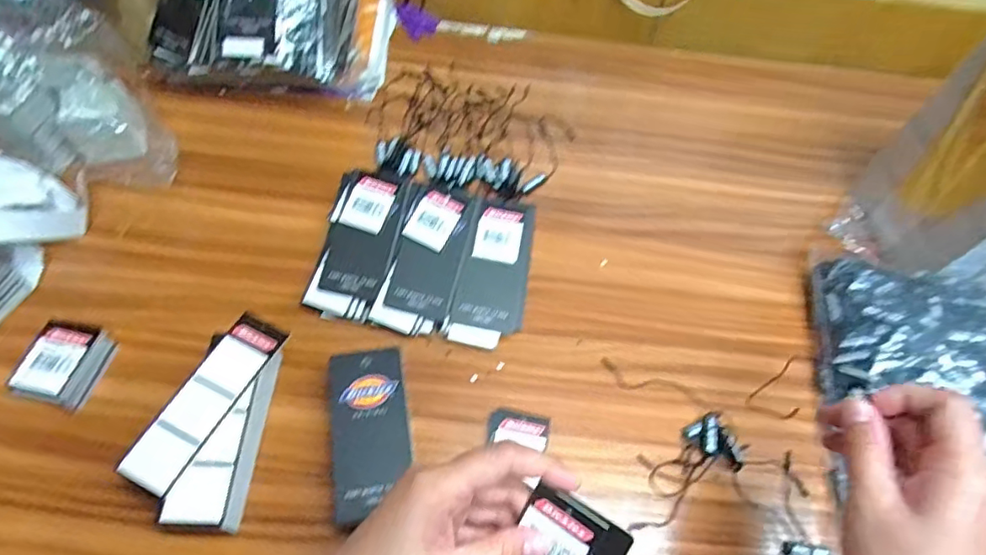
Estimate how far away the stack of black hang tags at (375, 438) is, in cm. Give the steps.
Endpoints: (346, 352), (353, 527)
Real size ≈ 11.7 cm
Size in pixels = √((353 − 346)² + (527 − 352)²) = 175 px
Focal length ≈ 560 px
Distance = focal length × real size / size in pixels = 560 × 11.7 / 175 = 37.4 cm
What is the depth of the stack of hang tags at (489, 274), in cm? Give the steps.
Endpoints: (519, 203), (476, 348)
Real size ≈ 11.9 cm
Size in pixels = √((519 − 476)² + (348 − 203)²) = 151 px
Distance = focal length × real size / size in pixels = 560 × 11.9 / 151 = 44.1 cm
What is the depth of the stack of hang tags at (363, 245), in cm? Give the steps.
Endpoints: (381, 173), (334, 317)
Real size ≈ 12.1 cm
Size in pixels = √((381 − 334)² + (317 − 173)²) = 151 px
Distance = focal length × real size / size in pixels = 560 × 12.1 / 151 = 44.9 cm
